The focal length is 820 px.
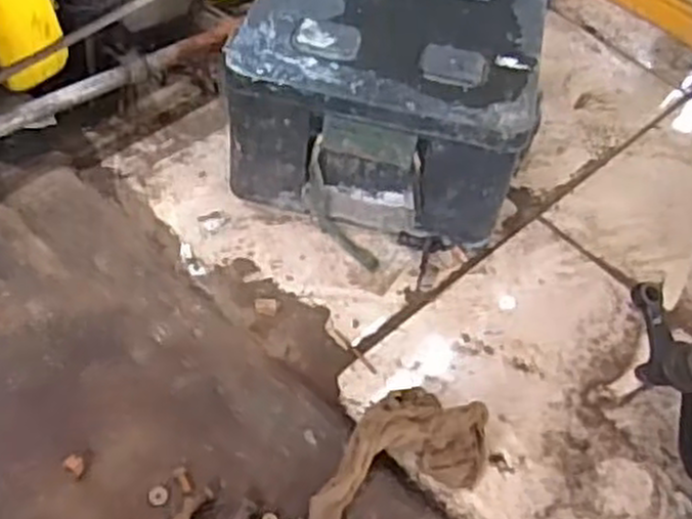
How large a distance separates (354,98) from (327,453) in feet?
1.282

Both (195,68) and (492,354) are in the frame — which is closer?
(492,354)

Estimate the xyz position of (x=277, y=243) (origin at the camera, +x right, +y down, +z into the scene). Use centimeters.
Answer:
(-9.0, -2.4, 107.5)

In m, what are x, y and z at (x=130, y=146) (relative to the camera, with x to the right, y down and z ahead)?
(-0.307, -0.162, 1.151)

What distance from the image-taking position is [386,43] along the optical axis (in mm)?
990

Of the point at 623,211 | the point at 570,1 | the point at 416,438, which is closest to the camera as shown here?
the point at 416,438

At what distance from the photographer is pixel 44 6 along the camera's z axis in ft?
3.227

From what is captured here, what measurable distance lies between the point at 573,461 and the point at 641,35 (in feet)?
2.678

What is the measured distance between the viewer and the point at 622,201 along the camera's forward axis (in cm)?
115.5

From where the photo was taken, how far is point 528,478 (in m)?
0.904

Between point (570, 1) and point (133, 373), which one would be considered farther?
point (570, 1)

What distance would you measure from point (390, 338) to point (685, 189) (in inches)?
19.63

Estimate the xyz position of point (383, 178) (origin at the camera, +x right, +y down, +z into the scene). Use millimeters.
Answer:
(48, -107, 1051)

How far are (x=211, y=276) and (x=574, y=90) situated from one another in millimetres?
677

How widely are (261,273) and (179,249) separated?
0.111 m

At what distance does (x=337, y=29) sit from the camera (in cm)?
99.1

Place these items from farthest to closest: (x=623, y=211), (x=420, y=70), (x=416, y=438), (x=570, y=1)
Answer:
(x=570, y=1), (x=623, y=211), (x=420, y=70), (x=416, y=438)

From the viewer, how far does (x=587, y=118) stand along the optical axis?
1273 millimetres

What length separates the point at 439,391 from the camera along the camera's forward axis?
960 millimetres

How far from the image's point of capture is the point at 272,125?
3.230 ft

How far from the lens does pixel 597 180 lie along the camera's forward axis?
3.883 feet

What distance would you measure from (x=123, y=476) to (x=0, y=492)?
12.1 cm
